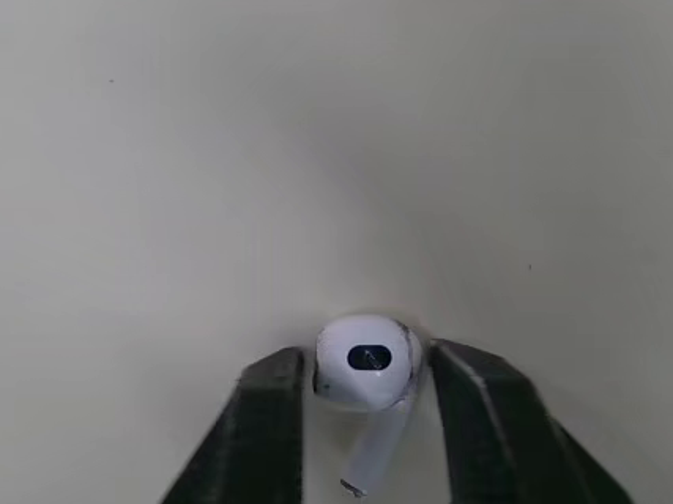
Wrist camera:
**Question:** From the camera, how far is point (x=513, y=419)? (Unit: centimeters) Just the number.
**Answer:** 7.2

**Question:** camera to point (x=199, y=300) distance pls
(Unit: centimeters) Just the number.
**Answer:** 10.9

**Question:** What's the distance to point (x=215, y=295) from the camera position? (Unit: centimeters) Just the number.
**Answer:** 10.8

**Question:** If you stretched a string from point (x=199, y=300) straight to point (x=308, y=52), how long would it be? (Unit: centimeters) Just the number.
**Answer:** 4.6

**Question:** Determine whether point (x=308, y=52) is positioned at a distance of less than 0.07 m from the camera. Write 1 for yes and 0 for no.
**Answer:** 0

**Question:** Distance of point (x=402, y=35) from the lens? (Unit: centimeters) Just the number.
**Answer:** 9.8

